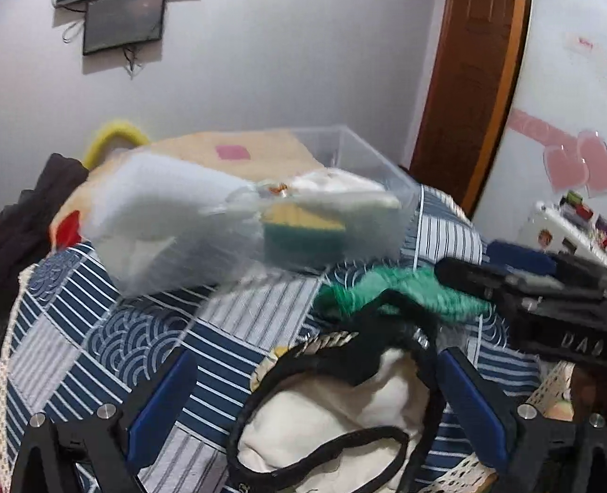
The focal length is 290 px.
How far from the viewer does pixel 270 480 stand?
0.100 m

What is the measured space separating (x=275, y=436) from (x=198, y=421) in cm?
5.9

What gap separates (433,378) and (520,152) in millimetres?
1311

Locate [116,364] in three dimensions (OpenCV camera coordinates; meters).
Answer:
(-0.138, 0.082, 0.166)

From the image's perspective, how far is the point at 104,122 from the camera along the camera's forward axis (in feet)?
3.619

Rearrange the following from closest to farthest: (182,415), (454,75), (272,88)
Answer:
(182,415) → (272,88) → (454,75)

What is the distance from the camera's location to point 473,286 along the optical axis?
0.126 m

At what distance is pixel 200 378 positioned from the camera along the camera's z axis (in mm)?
170

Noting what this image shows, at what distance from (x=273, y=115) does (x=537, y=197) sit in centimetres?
144.8

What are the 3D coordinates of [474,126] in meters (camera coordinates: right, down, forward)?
(1.159, -0.854, 1.626)

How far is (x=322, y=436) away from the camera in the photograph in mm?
119

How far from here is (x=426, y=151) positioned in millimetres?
2088

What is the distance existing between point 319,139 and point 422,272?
0.664 feet

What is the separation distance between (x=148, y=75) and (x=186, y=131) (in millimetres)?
398

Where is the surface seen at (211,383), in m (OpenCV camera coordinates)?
(-0.062, 0.089, 0.169)

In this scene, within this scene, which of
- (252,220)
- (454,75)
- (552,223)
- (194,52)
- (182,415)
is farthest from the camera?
(454,75)

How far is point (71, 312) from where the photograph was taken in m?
0.188

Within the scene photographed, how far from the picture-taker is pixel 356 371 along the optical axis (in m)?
0.113

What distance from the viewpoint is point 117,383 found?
0.511 feet

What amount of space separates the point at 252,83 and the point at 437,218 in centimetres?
147.1

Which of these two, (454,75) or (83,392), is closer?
(83,392)

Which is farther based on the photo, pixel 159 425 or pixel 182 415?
pixel 182 415

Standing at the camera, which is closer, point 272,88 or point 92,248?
point 92,248
